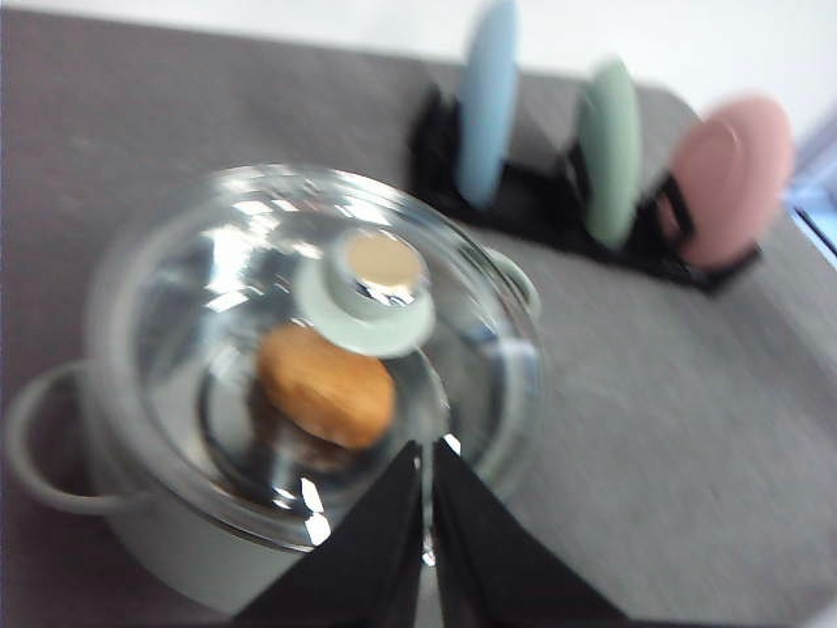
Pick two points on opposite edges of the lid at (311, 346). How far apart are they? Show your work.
Actual size: about 24.7 cm
Endpoints: (101, 405), (516, 290)
Size in pixels = sqrt((516 - 101)^2 + (405 - 290)^2) = 431 px
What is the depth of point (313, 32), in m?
0.740
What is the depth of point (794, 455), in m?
0.623
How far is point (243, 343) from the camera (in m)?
0.405
